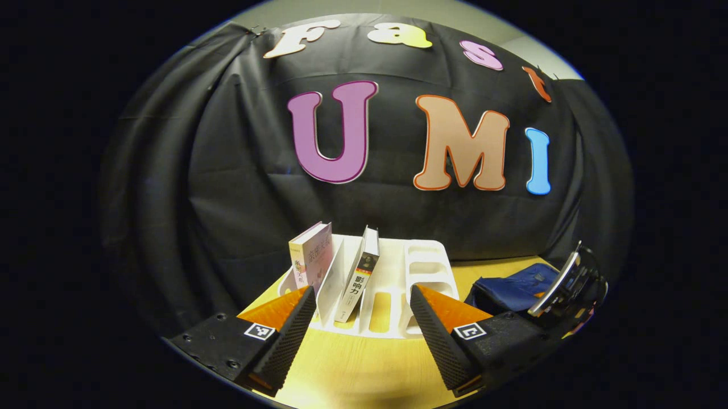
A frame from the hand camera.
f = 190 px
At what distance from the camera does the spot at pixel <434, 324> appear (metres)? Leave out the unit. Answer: 0.081
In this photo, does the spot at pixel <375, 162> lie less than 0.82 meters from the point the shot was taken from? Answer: Yes.
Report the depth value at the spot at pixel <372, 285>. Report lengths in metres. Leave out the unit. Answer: 0.468
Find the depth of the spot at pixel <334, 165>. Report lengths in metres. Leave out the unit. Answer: 0.467
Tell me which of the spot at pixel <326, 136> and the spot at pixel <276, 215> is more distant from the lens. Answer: spot at pixel <276, 215>
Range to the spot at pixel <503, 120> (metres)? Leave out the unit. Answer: 0.375
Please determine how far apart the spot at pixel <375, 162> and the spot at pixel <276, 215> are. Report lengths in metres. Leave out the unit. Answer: 0.376
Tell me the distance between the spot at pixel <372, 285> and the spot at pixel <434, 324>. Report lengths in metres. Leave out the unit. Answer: 0.422
